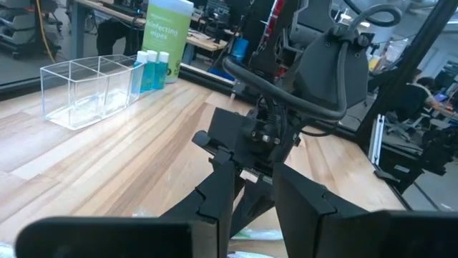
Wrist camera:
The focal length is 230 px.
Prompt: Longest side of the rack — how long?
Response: About 17.0 cm.

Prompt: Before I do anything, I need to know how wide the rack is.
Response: About 11.1 cm.

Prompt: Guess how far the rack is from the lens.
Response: About 34.9 cm.

